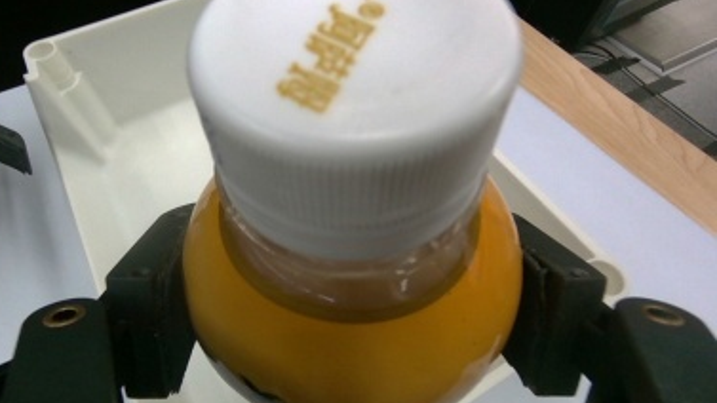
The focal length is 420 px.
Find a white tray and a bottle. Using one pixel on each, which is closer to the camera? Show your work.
White tray: at (105, 78), depth ≈ 28.4 cm
Bottle: at (350, 265), depth ≈ 5.7 cm
Depths: 5.7 < 28.4
Answer: bottle
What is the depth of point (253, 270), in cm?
6.4
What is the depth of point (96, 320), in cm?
6.4
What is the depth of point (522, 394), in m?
0.218
